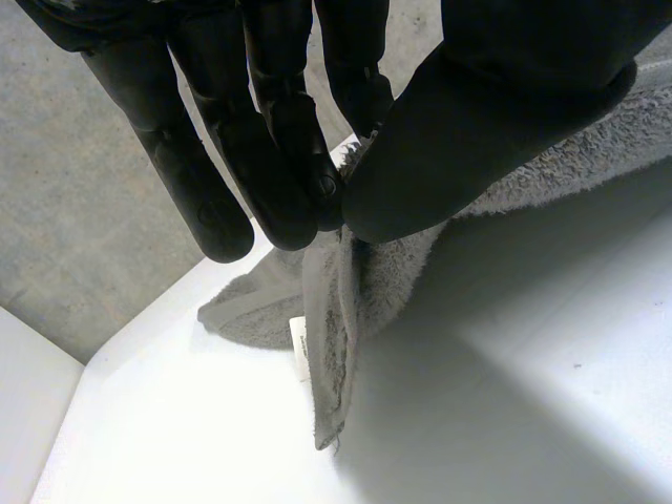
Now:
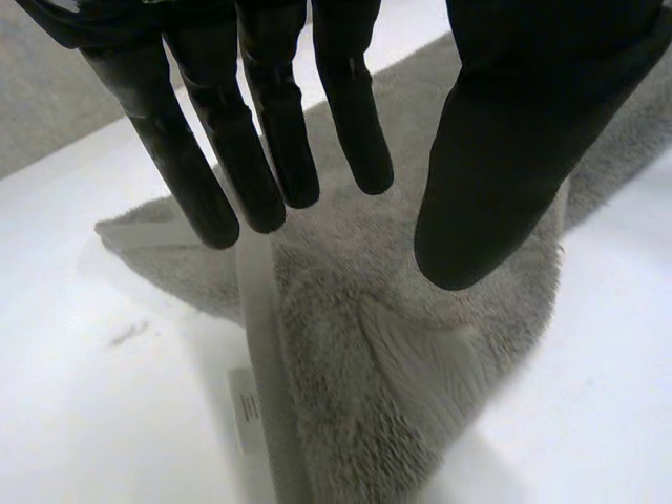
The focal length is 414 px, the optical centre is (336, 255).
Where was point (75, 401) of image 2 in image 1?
out of view
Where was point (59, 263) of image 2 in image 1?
[201, 437]
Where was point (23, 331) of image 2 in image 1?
out of view
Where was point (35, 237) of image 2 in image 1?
[174, 391]
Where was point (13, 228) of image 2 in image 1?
[154, 375]
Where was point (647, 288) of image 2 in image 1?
out of view
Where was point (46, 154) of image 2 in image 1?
[181, 275]
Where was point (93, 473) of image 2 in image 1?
out of view
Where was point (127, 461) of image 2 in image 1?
out of view
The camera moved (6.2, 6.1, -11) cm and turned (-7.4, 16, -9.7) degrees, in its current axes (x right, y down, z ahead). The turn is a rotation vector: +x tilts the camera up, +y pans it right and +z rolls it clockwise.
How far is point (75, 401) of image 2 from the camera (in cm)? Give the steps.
In image 1: out of view, so can't triangulate
Depth by eye ≈ 24.0 cm
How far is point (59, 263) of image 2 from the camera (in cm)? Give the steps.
In image 1: (201, 437)
Lens distortion: small
With the camera's turn undone = (201, 437) rotated by (7.4, -16, 9.7) degrees = (38, 361)
Disparity in y = 361 - 263 = 98 px
Pixels from centre = 361 - 255 = 106 px
Depth = (focal length * move down - pixels from centre * move ahead) / disparity = (414 * 6.1 - 106 * (-11)) / 98 = (2525.4 - (-1166)) / 98 = 3691.4 / 98 = 37.7 cm
